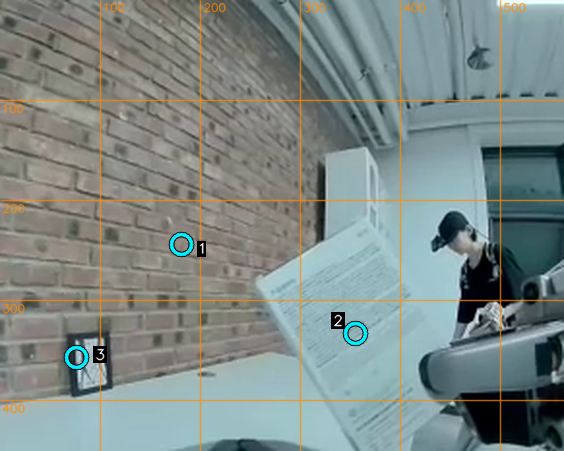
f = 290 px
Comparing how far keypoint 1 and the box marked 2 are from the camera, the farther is keypoint 1.
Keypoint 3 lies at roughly 527 millimetres from the camera.
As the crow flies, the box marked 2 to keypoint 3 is 673 millimetres.
